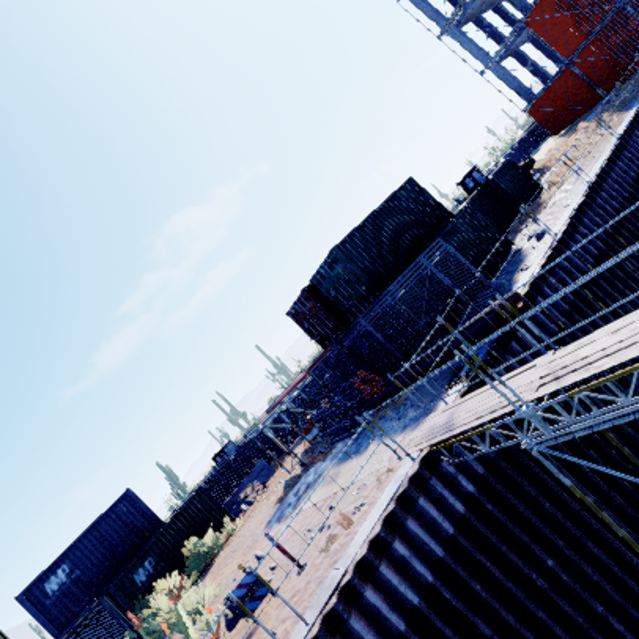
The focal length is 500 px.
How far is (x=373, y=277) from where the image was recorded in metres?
19.0

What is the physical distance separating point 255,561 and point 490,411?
32.7 ft

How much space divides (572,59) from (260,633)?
3753 cm

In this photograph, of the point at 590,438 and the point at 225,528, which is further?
the point at 225,528

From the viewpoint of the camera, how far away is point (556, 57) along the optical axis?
4137 cm

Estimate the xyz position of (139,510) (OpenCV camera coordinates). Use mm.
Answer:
(-8799, 9308, 24292)

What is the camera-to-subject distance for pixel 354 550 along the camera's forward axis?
953 cm

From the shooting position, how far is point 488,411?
30.4 feet

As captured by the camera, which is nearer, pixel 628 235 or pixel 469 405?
pixel 469 405

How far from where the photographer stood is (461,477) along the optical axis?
1045 cm

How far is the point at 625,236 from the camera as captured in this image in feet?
55.7

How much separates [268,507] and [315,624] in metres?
14.5

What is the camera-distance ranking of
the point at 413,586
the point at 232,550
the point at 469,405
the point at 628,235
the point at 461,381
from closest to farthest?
the point at 413,586, the point at 469,405, the point at 461,381, the point at 628,235, the point at 232,550

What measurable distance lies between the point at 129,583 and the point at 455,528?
18011 mm

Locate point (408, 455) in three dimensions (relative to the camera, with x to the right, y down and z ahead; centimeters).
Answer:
(186, 289, 1077)

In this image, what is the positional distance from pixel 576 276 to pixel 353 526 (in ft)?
32.4

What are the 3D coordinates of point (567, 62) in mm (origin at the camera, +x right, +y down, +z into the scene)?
(15720, -16370, 32453)

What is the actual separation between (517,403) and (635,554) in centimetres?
598

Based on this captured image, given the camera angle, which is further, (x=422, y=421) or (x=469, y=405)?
(x=422, y=421)

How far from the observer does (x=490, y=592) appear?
31.7 feet

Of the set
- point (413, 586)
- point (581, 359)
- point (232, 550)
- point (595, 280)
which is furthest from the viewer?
point (232, 550)

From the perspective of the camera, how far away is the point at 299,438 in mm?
31371

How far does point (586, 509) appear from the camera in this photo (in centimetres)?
1147
